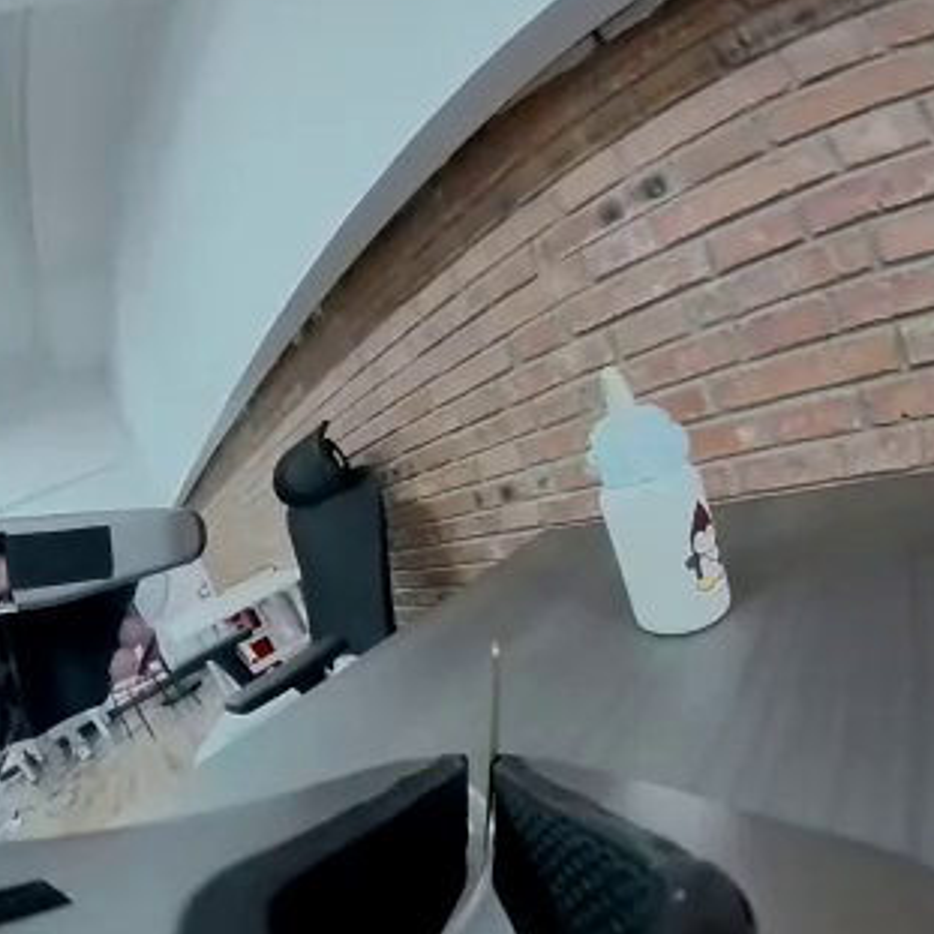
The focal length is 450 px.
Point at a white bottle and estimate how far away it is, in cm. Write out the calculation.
Pixel: (659, 521)
Endpoints: (605, 514), (700, 485)
Apparent size = sqrt((700 - 605)^2 + (514 - 485)^2) = 99 px
Real size: about 7.8 cm
Distance from the camera = focal length * real size / apparent size = 450 * 7.8 / 99 = 35.5 cm
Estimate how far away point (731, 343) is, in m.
0.522
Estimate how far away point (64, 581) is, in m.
0.127
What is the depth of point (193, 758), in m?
2.118
